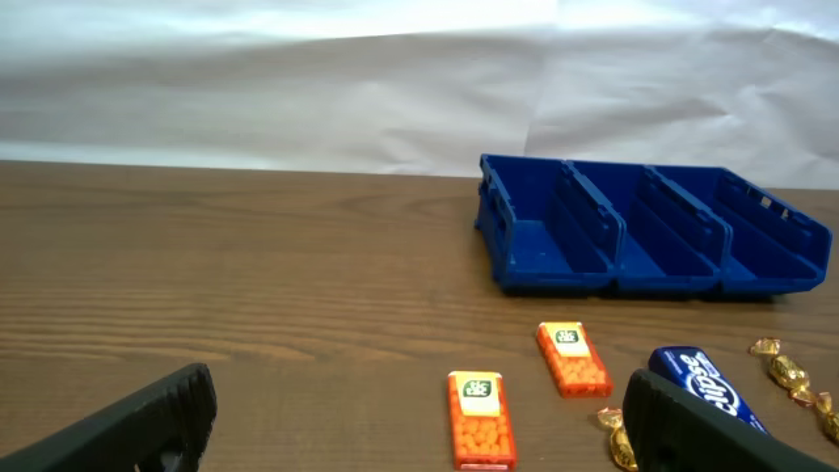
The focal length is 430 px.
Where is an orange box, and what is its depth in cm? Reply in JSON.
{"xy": [481, 428], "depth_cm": 26.4}
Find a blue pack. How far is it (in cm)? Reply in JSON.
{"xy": [679, 362], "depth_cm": 30.7}
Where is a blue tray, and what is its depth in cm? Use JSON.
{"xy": [703, 236], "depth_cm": 39.4}
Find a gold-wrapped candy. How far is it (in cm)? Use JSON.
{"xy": [791, 375], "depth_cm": 32.1}
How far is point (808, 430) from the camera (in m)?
0.292
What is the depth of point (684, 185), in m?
0.507
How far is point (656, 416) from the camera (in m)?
0.079
